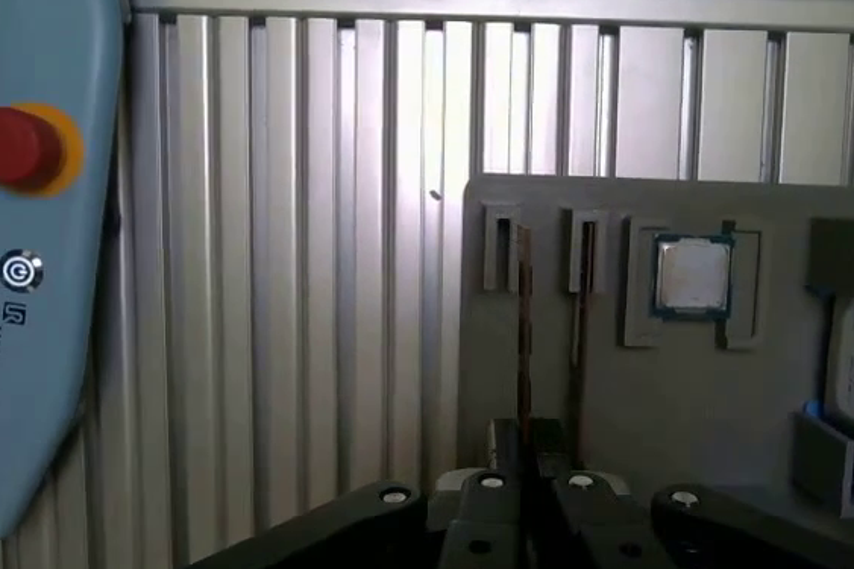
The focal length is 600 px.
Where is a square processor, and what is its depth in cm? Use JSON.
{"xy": [692, 264], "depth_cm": 26.3}
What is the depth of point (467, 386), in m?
0.276
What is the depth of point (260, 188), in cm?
27.3
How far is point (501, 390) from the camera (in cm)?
27.6
